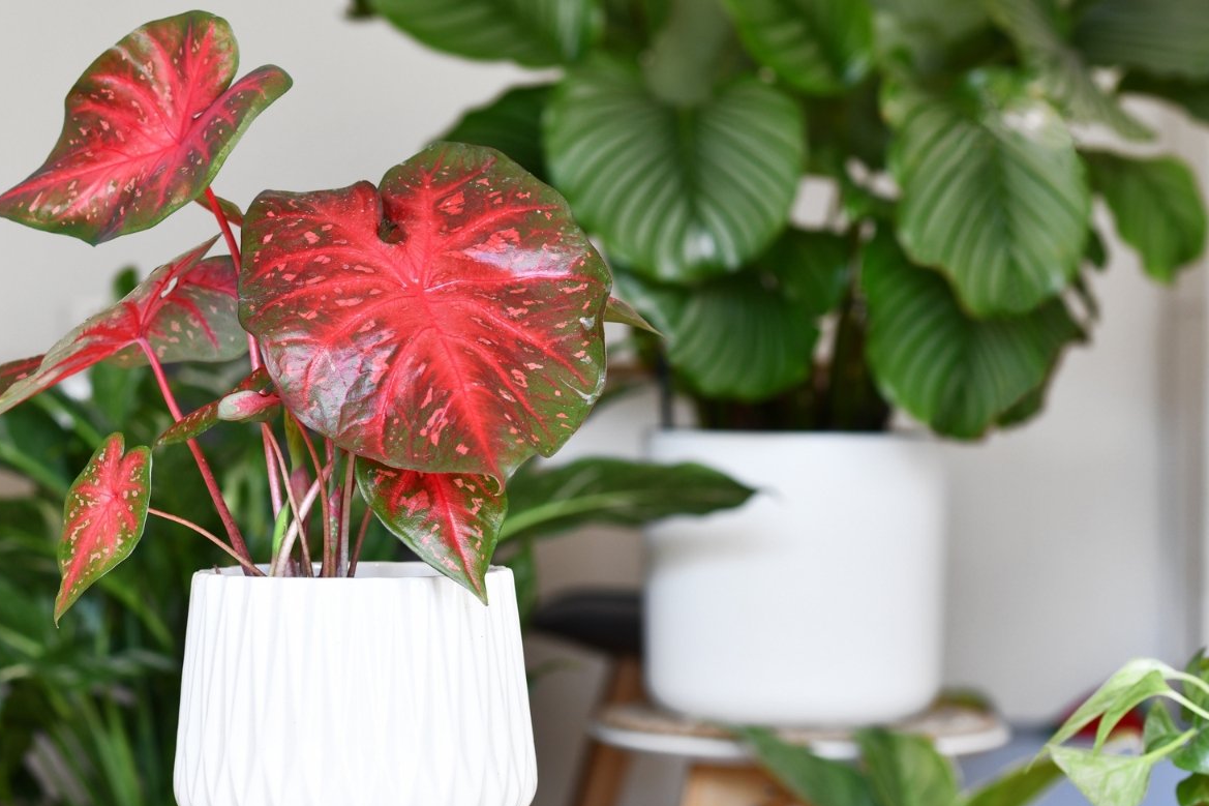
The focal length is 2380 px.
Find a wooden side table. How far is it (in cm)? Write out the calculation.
Position in the image: (756, 793)
Edges: (594, 802), (1004, 743)
Size in the image = √((1004 - 594)² + (802 - 743)²) = 414 px
Physical size ≈ 34.9 cm
Depth = focal length × physical size / size in the image = 2380 × 34.9 / 414 = 200.6 cm
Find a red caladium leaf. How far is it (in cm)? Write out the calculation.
Position in the image: (428, 311)
Edges: (246, 266), (604, 355)
Size in the image = √((604 - 246)² + (355 - 266)²) = 369 px
Physical size ≈ 14.5 cm
Depth = focal length × physical size / size in the image = 2380 × 14.5 / 369 = 93.5 cm
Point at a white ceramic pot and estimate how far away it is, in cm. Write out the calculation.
Position in the image: (354, 726)
Edges: (182, 723), (530, 729)
Size in the image = √((530 - 182)² + (729 - 723)²) = 348 px
Physical size ≈ 14.4 cm
Depth = focal length × physical size / size in the image = 2380 × 14.4 / 348 = 98.5 cm
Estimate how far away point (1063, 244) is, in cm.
183.1
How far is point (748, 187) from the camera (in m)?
1.845
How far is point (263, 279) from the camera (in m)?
0.939
